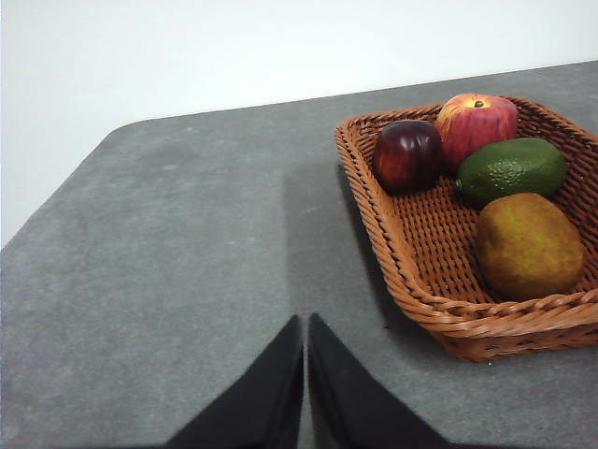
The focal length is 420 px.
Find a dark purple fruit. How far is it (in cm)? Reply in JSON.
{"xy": [408, 154], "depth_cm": 35.5}
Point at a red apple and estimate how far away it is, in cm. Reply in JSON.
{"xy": [476, 123], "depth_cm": 35.6}
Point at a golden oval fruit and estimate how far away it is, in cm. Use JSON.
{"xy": [530, 245], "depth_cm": 24.0}
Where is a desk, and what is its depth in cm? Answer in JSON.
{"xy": [188, 271], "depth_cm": 34.3}
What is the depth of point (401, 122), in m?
0.375
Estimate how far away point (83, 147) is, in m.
0.715
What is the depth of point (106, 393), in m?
0.252
